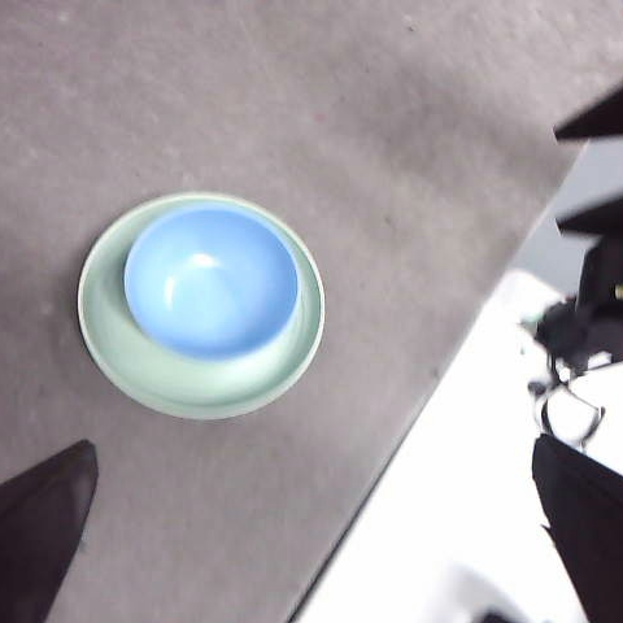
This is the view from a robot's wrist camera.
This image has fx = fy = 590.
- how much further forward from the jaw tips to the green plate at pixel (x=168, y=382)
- 31.9 centimeters forward.
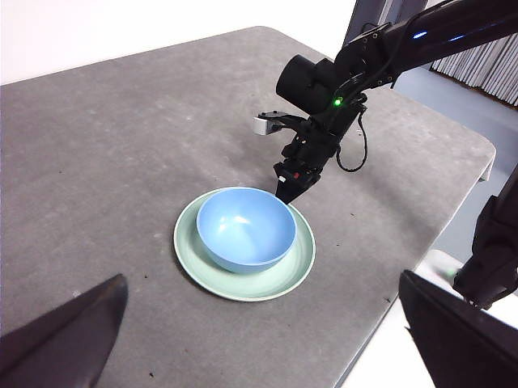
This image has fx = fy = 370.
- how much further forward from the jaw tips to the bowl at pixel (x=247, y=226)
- 39.7 centimeters forward.
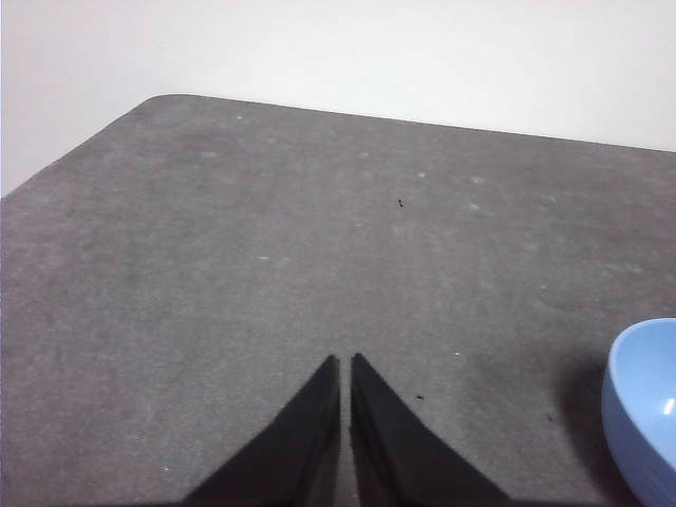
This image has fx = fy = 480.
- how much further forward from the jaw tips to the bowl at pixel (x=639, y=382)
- 11.4 centimeters forward.
